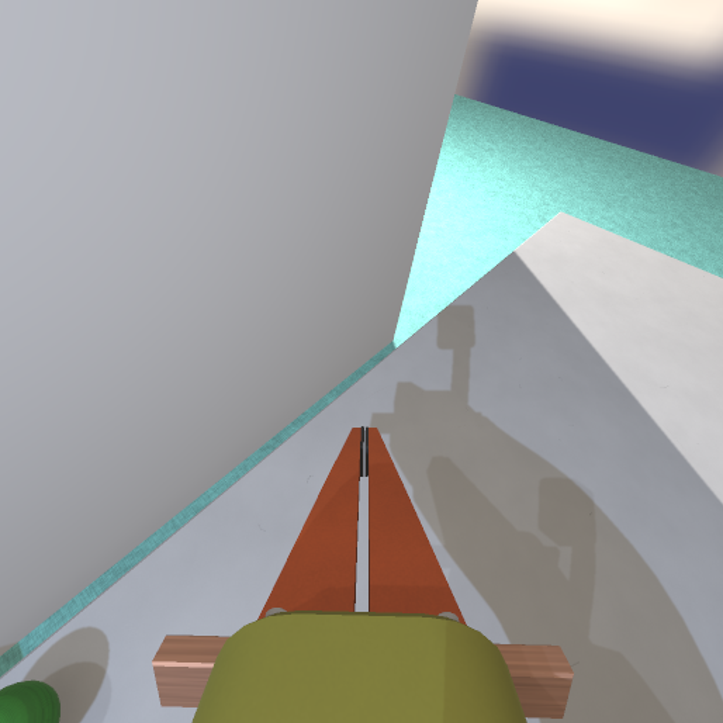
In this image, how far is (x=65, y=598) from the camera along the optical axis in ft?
2.281

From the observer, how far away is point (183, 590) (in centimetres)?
22.5

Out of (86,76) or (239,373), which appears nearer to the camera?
(86,76)

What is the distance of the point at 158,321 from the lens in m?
0.471

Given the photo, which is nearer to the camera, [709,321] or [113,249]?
[113,249]

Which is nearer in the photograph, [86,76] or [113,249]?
[86,76]

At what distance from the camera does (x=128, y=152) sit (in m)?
0.330

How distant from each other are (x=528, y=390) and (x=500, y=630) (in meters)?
0.216

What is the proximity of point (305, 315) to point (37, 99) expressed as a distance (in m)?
0.504

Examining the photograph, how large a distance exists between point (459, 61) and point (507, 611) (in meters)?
0.846

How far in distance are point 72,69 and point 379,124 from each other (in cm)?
43.2

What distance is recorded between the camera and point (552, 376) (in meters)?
0.372

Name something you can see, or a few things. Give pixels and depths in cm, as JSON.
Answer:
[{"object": "ball", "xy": [16, 715], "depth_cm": 16.1}]

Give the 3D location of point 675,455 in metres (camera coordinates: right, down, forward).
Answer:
(0.306, 0.090, 0.324)

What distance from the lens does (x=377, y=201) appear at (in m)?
0.682

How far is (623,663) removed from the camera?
224 mm

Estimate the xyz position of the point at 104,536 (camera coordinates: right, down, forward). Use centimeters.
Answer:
(-51.5, 34.8, 67.1)

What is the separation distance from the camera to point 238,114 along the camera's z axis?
1.259 ft
